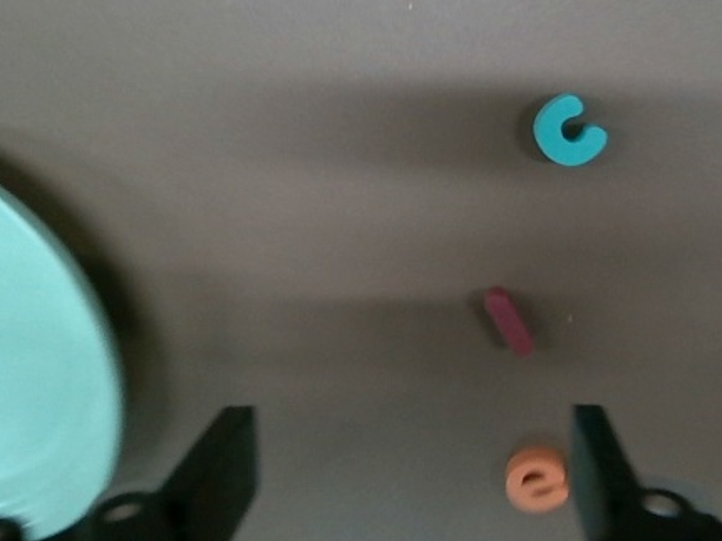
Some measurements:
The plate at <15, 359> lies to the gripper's left.
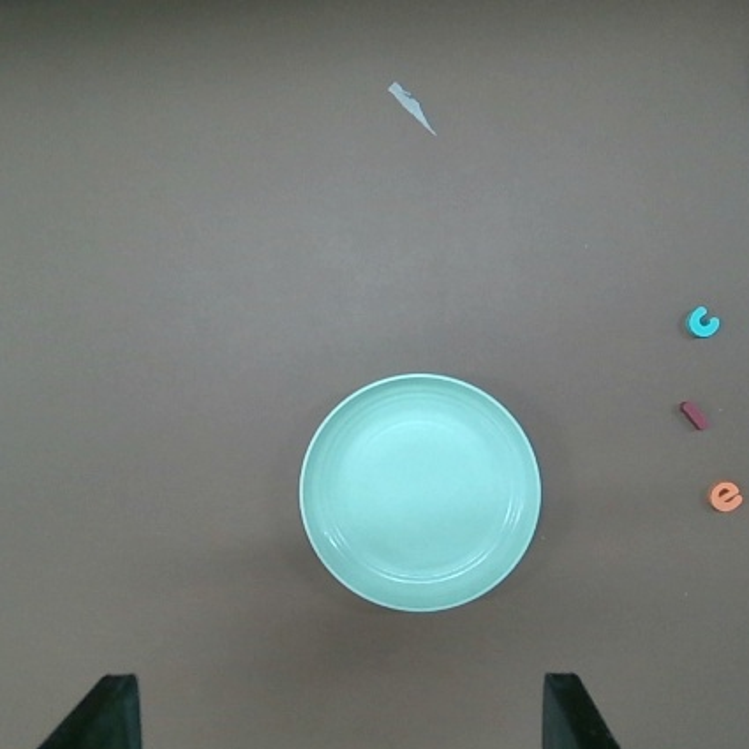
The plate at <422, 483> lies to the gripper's right.
